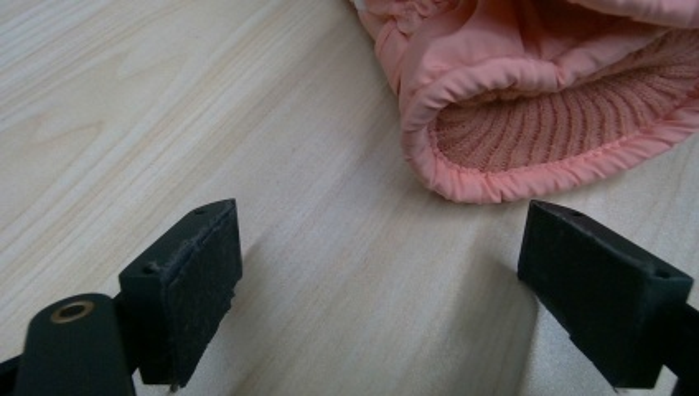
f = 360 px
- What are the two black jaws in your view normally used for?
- They are used for gripping and holding objects.
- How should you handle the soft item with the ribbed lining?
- Pinch a fold of the fabric gently and lift it slowly so it doesn't snag or tear.
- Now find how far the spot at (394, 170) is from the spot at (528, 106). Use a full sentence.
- The distance from the spot at (528, 106) to the spot at (394, 170) is 0.046 metres.
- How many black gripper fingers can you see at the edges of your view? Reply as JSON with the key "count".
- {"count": 2}
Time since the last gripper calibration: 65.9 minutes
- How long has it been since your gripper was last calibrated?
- 65.9 minutes
